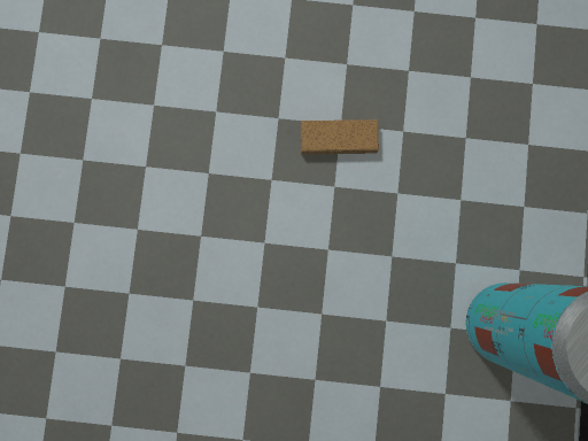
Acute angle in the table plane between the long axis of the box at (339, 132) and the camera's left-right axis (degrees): 1
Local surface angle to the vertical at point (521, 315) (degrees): 0
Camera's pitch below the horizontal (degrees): 85
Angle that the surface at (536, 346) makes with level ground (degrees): 90
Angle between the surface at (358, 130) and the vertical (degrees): 90
